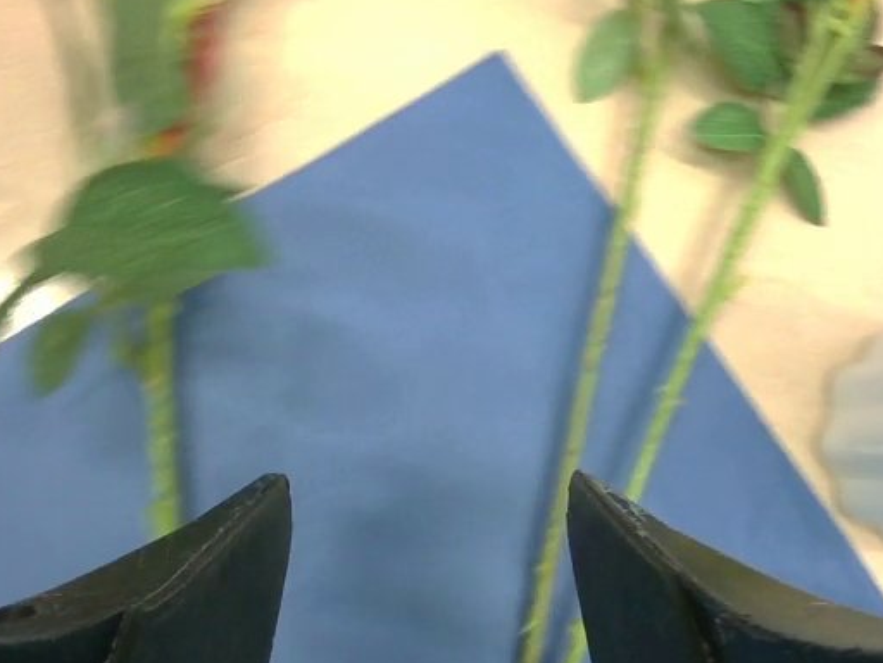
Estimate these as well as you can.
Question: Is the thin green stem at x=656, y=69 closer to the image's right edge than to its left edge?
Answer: yes

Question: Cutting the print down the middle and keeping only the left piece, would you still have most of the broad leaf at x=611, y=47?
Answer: no

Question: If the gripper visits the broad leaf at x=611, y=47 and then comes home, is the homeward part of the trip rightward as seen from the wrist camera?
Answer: no

